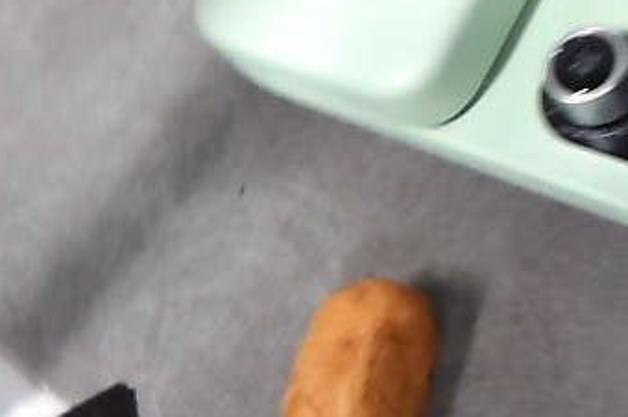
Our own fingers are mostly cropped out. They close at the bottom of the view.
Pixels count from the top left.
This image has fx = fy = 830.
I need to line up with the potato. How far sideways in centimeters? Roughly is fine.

Left 3cm.

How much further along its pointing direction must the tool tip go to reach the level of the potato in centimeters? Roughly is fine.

18cm.

